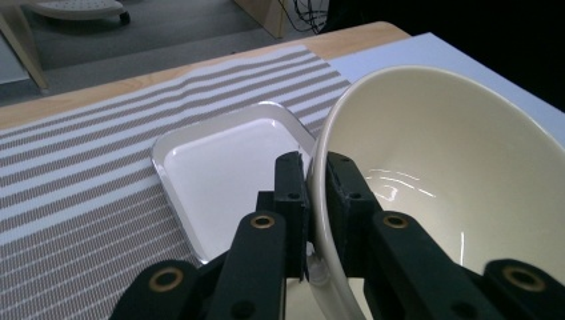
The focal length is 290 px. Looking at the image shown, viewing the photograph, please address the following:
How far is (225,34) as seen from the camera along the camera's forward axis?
1.603 metres

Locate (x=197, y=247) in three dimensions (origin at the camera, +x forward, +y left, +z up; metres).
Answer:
(0.221, 0.065, -0.067)

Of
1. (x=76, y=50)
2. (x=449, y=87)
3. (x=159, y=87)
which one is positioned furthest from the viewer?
(x=76, y=50)

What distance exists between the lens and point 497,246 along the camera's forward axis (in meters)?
0.123

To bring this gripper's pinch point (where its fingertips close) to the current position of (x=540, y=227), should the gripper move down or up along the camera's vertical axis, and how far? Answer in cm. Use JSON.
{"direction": "down", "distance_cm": 1.8}

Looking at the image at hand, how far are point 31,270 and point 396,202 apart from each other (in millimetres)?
251

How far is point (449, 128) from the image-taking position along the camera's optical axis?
135mm

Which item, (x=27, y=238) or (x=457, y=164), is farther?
(x=27, y=238)

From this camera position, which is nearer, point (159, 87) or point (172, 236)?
point (172, 236)

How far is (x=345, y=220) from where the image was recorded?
7.2 cm

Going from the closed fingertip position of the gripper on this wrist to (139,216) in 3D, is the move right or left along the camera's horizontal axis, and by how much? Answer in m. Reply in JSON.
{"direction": "left", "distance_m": 0.129}

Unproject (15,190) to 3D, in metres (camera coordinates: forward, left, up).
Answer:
(0.240, 0.224, -0.025)

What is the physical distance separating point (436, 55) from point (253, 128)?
36.7 centimetres

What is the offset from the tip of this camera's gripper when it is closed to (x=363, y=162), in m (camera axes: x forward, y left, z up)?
(0.038, -0.032, 0.006)

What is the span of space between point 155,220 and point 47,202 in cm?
9.1

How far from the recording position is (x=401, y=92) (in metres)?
0.127

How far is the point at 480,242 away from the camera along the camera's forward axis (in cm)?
13.1

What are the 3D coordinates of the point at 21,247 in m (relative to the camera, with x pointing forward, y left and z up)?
(0.212, 0.193, -0.064)

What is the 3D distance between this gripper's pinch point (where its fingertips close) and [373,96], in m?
0.047

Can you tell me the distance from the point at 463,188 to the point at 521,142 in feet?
0.105

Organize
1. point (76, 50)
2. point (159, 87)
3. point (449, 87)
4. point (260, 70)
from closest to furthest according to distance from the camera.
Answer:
point (449, 87) < point (159, 87) < point (260, 70) < point (76, 50)

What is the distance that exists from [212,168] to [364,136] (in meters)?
0.177

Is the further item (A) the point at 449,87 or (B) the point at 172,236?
(B) the point at 172,236

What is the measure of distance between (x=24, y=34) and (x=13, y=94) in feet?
0.978

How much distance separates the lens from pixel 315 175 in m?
0.086

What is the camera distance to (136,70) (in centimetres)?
130.8

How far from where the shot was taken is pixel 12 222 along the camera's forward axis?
22.3 cm
